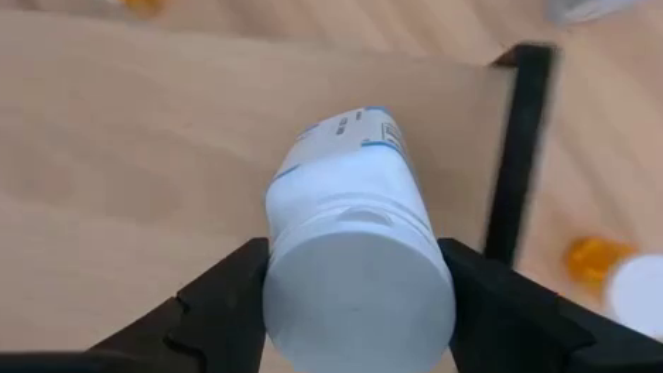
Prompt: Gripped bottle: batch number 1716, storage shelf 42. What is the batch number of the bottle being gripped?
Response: The batch number of the gripped bottle is 1716.

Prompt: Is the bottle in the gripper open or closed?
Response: It is closed, with its white cap on.

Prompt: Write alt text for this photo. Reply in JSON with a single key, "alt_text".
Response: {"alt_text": "A white bottle with a white cap held between two black gripper fingers above a pale wooden surface, with an orange bottle to the right."}

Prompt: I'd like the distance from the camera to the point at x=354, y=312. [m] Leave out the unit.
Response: 0.089

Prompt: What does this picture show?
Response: A black gripper is holding a white capped bottle over a light wood surface, with a blurry orange and white container off to the right.

